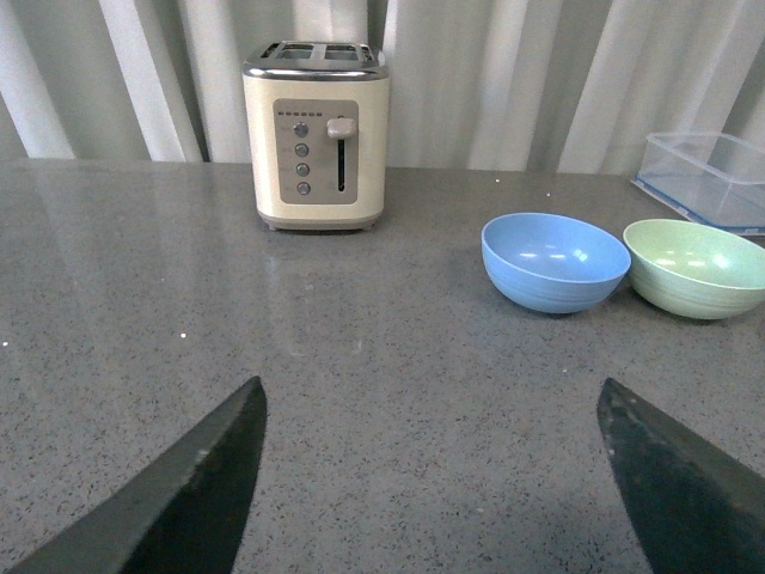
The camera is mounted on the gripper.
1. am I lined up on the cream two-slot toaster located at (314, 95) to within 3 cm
No
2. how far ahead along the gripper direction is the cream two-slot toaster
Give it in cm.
~42 cm
